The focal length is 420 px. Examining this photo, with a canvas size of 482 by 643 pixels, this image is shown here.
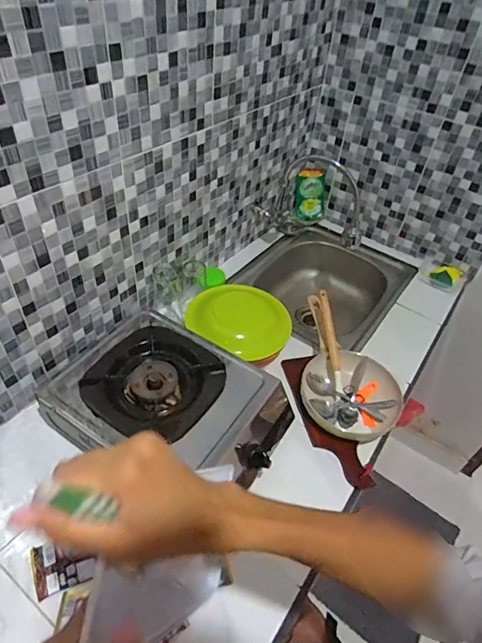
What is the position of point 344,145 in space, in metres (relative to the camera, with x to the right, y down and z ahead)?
(0.298, -0.505, 1.194)

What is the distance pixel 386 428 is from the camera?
31.10 inches

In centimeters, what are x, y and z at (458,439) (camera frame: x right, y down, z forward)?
(81.2, 43.9, 155.0)

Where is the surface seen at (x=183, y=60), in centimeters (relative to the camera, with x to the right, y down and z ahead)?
(-9.9, -44.8, 71.2)

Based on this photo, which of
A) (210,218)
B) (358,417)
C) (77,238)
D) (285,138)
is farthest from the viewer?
(285,138)

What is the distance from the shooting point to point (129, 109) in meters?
0.677

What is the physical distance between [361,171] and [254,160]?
1.183ft

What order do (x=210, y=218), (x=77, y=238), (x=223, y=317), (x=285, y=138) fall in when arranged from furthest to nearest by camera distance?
(x=285, y=138), (x=210, y=218), (x=223, y=317), (x=77, y=238)

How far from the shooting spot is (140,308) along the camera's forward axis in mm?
946

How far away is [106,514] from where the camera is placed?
0.266 meters

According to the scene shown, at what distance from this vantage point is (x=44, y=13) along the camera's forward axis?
0.509 metres

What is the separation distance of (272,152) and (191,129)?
34.6 cm

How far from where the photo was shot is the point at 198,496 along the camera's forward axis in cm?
30.5

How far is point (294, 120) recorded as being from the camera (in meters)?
1.110

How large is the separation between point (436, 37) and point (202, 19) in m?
0.557

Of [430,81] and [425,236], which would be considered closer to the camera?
[430,81]

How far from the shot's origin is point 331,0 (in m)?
0.972

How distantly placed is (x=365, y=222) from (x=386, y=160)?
19.7 cm

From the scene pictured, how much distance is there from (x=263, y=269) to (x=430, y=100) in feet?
2.018

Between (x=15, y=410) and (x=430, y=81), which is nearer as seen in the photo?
(x=15, y=410)

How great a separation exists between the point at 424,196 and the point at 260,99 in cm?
53.0

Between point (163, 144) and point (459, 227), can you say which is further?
point (459, 227)

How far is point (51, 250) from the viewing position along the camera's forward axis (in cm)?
68.5
